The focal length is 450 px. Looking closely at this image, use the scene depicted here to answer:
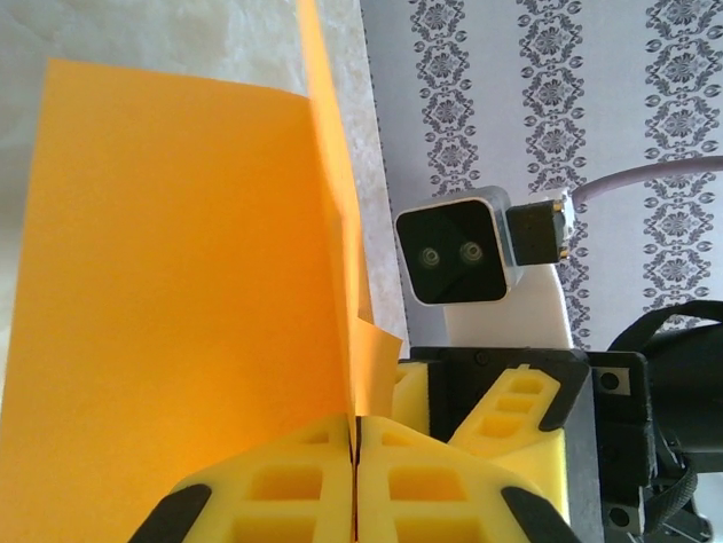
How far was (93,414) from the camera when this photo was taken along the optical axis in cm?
11.2

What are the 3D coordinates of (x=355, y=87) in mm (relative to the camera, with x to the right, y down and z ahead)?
(-7, -211, 518)

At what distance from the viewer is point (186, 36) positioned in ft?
0.921

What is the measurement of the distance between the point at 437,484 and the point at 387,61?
25.42 inches

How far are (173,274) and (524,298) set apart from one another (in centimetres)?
12.5

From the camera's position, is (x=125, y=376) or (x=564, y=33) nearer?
(x=125, y=376)

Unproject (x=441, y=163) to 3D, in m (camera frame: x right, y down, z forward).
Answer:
(0.114, -0.153, 0.643)

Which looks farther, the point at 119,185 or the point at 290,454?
the point at 119,185

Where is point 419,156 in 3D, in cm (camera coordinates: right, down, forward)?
(8.4, -16.5, 65.1)

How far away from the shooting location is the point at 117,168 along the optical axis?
124 millimetres

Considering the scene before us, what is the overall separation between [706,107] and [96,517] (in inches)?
25.84

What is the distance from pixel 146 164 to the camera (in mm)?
127

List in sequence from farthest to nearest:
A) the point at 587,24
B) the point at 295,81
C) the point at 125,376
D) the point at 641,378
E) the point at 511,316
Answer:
the point at 587,24 > the point at 295,81 > the point at 511,316 > the point at 641,378 > the point at 125,376

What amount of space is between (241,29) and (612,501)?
1.181 ft

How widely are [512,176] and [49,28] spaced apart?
0.537m

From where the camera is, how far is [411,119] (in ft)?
2.098

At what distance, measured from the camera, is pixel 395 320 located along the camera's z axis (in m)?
0.610

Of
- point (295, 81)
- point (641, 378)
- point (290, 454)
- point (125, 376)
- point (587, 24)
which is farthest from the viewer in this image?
point (587, 24)

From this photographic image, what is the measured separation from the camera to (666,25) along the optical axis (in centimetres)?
50.5

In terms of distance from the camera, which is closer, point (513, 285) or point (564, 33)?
point (513, 285)

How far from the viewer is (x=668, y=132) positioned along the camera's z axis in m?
0.533

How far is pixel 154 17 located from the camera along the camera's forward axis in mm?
258

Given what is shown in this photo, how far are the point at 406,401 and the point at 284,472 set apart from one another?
0.090 m
